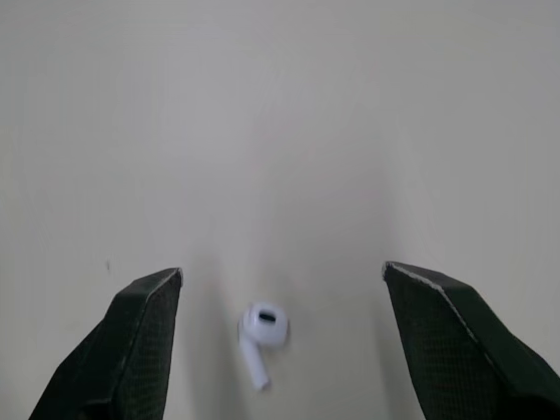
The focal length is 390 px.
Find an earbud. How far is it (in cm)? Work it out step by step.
Location: (263, 322)
Edges: (262, 303), (262, 388)
Size in the image = 388 - 303 = 85 px
Physical size ≈ 2.9 cm
Depth = focal length * physical size / size in the image = 390 * 2.9 / 85 = 13.3 cm
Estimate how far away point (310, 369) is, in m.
0.136
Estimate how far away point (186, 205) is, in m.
0.138
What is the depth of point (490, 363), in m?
0.061
